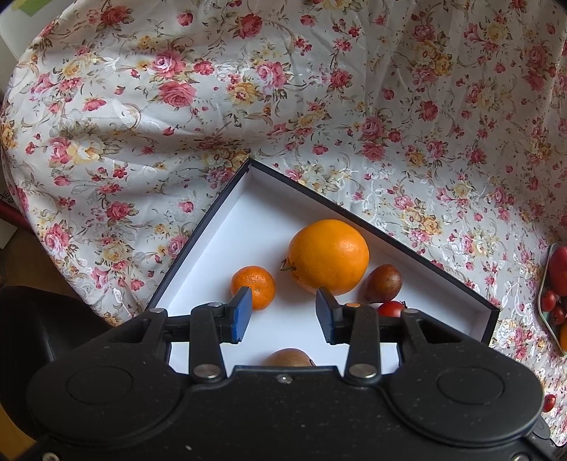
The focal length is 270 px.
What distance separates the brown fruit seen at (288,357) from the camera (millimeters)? Depth: 202 mm.
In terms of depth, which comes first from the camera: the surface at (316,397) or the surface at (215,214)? It's the surface at (316,397).
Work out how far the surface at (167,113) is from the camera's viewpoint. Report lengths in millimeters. Around 184 mm.
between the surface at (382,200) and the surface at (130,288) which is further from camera Farther: the surface at (382,200)
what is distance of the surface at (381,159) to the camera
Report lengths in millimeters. Its depth is about 306 mm.
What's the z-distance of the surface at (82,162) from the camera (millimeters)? Depth: 163 mm.
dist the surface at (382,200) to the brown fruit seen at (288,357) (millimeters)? It's about 202 mm.
